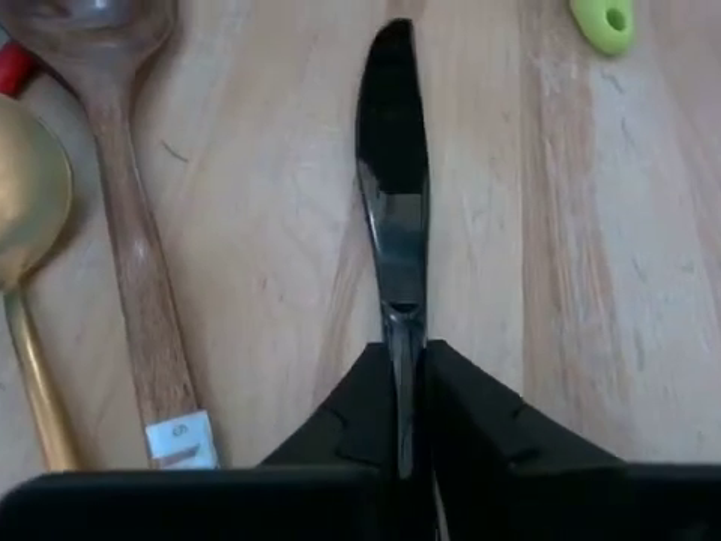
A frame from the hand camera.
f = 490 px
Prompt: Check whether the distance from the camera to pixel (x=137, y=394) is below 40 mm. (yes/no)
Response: No

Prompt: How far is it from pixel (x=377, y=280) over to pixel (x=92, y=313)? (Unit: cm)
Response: 5.5

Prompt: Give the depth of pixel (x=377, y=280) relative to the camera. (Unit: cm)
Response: 9.1

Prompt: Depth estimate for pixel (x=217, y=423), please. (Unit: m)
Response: 0.083

